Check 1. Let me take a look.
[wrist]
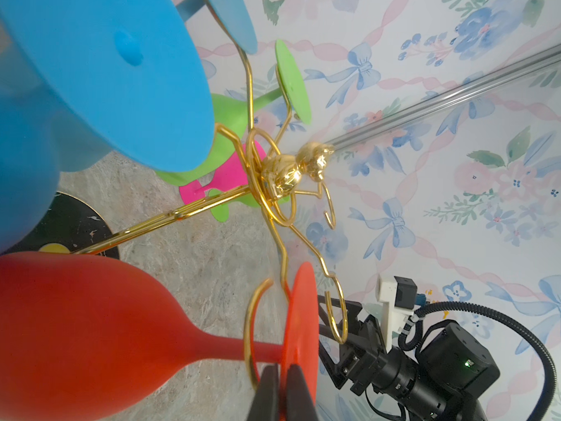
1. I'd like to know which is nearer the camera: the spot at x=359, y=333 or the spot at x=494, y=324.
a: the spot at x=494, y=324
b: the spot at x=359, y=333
b
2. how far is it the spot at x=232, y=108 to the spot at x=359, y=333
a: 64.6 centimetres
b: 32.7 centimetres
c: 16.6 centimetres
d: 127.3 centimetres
b
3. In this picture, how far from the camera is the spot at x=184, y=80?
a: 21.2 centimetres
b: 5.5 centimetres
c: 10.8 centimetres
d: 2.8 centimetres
c
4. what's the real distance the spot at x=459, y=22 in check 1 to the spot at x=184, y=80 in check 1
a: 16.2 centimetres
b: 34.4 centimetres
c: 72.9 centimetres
c
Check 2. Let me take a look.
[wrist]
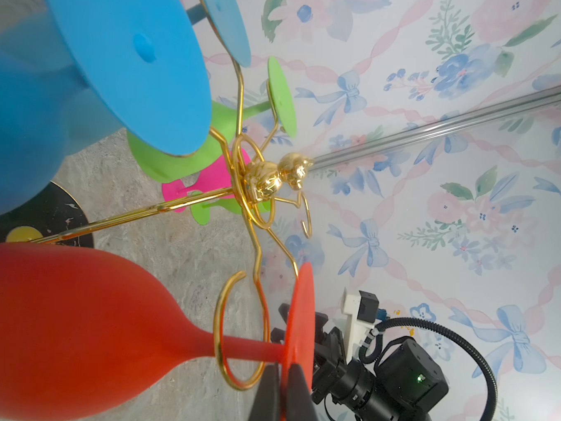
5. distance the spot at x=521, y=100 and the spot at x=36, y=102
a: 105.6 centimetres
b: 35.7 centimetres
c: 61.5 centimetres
a
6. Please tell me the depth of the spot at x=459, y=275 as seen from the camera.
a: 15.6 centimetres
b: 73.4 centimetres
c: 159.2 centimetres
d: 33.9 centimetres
b
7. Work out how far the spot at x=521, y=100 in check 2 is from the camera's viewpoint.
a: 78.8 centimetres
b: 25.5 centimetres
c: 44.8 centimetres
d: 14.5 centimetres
a
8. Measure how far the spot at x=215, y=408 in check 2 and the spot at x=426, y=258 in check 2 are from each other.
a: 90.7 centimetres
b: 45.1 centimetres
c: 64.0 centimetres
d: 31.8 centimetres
c
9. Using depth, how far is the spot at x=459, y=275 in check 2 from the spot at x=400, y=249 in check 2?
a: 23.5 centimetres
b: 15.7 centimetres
b
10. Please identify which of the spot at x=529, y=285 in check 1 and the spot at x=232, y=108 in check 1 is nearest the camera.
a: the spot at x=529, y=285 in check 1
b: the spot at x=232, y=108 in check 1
b
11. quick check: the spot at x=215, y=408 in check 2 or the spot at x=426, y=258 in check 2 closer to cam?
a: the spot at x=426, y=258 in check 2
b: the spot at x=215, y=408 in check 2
b
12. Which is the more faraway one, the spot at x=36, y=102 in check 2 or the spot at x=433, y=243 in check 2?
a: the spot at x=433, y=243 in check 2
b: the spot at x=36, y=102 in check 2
a
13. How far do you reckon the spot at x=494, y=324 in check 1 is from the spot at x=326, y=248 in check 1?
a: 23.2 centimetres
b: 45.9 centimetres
b
